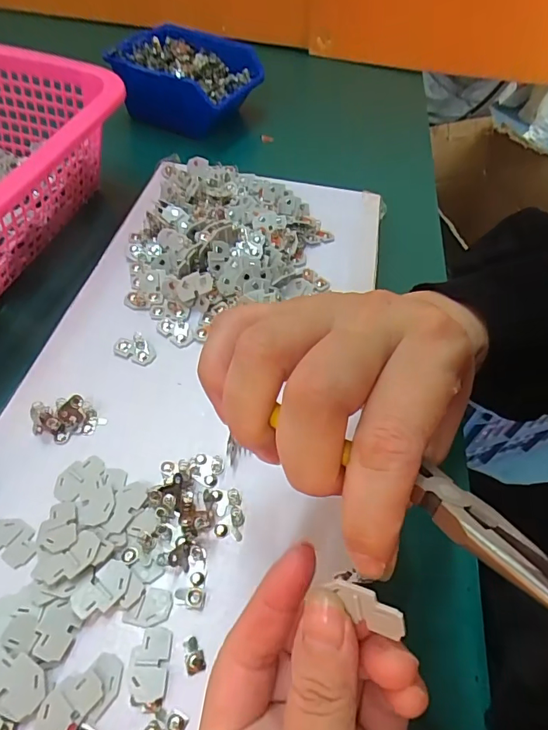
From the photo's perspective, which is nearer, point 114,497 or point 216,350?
point 216,350

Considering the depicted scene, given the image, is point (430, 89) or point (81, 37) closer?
point (81, 37)

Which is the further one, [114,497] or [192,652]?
[114,497]

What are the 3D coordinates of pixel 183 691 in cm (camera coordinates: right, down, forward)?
(-3.7, 13.5, 19.2)

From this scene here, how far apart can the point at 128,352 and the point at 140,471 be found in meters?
0.082

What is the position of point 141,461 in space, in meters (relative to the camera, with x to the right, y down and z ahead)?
(-0.072, 0.053, 0.253)

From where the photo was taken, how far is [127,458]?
254 mm

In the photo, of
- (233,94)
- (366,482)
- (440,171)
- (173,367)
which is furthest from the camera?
(440,171)

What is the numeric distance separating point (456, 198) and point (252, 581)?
1091 mm

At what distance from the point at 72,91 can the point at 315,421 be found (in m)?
0.410

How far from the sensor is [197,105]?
0.462m

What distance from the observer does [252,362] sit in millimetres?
139

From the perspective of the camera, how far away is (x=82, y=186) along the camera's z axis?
392mm

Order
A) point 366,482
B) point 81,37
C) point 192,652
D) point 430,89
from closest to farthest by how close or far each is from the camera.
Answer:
point 366,482 → point 192,652 → point 81,37 → point 430,89

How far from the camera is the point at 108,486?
0.240m

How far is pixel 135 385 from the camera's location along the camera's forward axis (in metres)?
0.283

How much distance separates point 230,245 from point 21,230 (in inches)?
5.72

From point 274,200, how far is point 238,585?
0.304 metres

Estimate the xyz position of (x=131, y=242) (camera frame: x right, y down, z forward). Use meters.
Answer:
(-0.110, -0.095, 0.358)

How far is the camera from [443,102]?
125.8cm

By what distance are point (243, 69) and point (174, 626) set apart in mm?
538

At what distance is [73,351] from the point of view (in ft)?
0.976

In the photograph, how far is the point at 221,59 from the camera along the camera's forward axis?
1.671 ft
